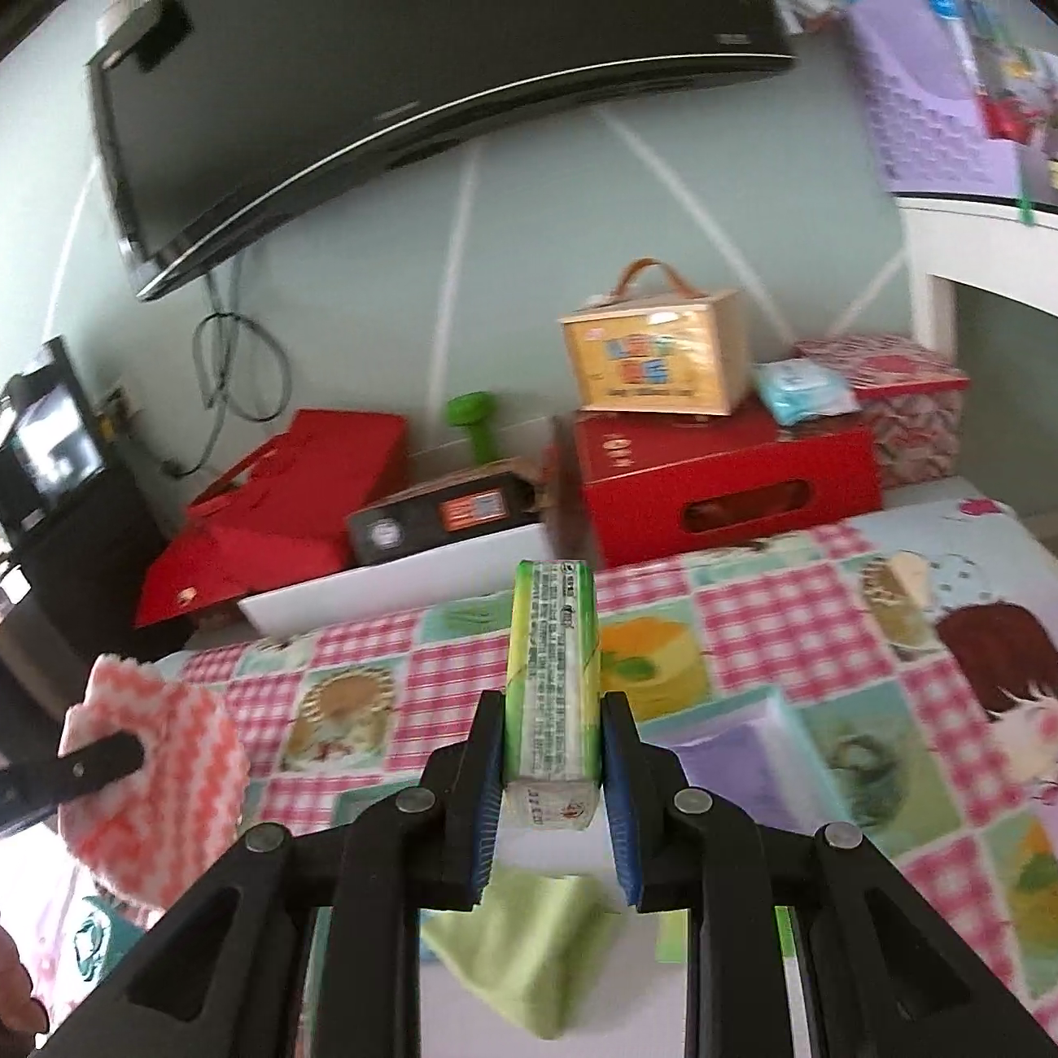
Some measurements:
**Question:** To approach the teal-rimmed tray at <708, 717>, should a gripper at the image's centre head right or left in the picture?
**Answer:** right

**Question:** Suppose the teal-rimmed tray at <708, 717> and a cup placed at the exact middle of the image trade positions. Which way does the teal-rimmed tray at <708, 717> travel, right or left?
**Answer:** left

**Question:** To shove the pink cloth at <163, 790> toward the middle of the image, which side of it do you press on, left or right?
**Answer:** left

